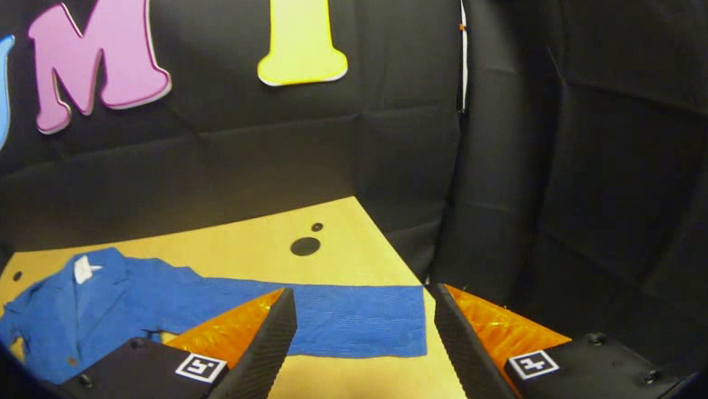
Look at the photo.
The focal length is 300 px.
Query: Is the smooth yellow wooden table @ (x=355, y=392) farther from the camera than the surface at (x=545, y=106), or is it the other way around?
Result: surface at (x=545, y=106)
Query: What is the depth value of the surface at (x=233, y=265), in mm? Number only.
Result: 459
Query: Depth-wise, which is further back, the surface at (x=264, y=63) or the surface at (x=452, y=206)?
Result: surface at (x=452, y=206)
